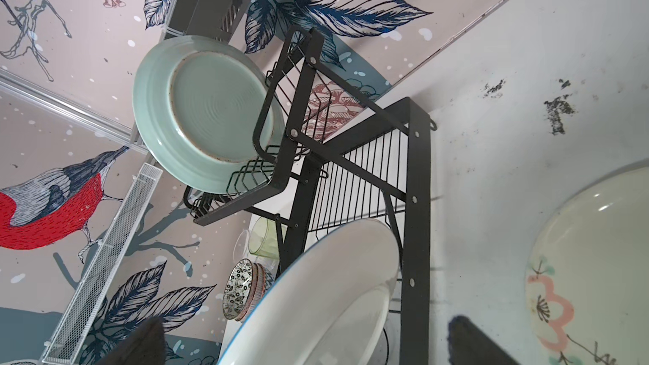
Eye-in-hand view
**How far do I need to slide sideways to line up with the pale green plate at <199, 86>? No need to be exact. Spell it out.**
twelve centimetres left

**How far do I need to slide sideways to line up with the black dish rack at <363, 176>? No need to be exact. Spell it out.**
seven centimetres right

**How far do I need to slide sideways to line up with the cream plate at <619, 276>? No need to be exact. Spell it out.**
twenty-five centimetres right

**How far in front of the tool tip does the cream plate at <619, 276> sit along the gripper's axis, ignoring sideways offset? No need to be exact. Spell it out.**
ten centimetres

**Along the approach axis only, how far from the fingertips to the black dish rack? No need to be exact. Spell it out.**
twenty-three centimetres

